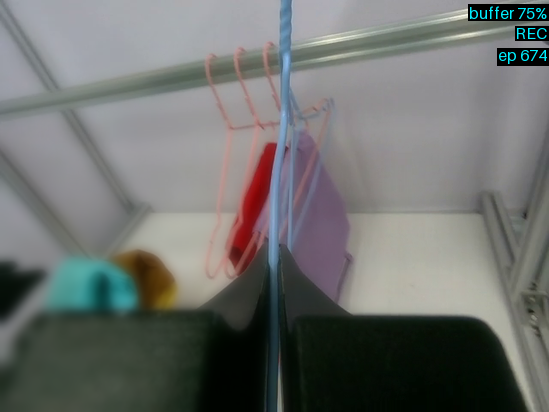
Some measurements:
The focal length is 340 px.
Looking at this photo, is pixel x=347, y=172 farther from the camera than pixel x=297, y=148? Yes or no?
Yes

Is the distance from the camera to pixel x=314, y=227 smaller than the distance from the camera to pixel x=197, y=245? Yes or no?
Yes

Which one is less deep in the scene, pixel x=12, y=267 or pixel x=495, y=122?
Pixel x=12, y=267 is nearer the lens.

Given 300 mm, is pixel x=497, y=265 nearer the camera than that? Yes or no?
No

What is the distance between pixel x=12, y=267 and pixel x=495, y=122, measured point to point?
Around 910 mm, point to point.

